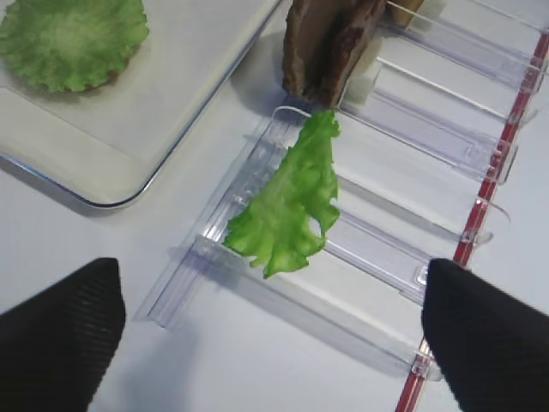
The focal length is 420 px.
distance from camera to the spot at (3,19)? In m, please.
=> ~0.340 metres
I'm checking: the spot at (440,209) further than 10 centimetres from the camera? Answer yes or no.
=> yes
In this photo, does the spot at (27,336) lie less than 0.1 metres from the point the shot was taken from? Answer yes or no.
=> yes
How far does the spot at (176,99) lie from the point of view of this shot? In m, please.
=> ~0.343 metres
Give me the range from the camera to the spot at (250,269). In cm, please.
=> ~30.0 centimetres
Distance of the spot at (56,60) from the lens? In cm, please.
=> ~32.8 centimetres
